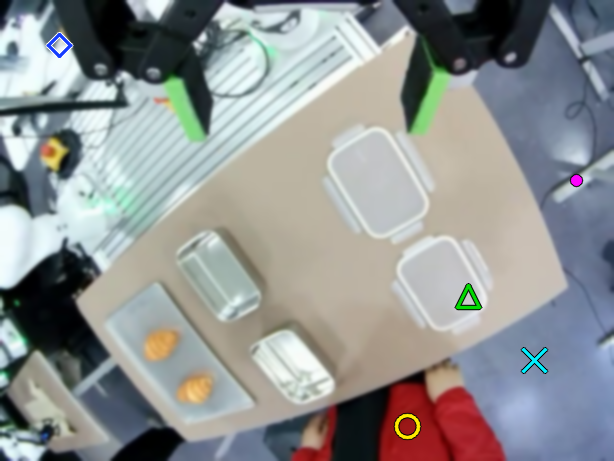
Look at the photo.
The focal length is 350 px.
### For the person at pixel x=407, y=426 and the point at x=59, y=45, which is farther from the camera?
the point at x=59, y=45

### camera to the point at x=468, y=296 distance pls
632 mm

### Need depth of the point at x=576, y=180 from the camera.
1250 mm

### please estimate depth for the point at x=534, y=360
1531 mm

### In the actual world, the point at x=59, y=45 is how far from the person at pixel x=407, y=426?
1437 mm

